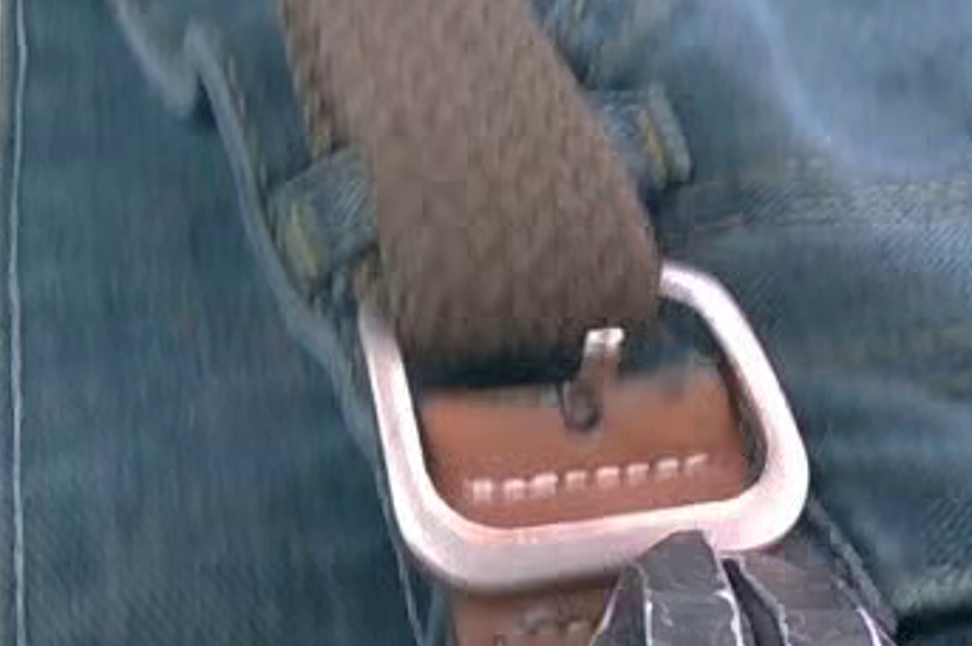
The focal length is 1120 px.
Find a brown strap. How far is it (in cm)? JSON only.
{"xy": [514, 228], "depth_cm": 11.4}
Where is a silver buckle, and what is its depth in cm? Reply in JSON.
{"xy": [483, 559], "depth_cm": 10.1}
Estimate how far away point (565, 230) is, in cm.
11.5
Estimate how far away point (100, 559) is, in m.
0.111
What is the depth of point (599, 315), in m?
0.114
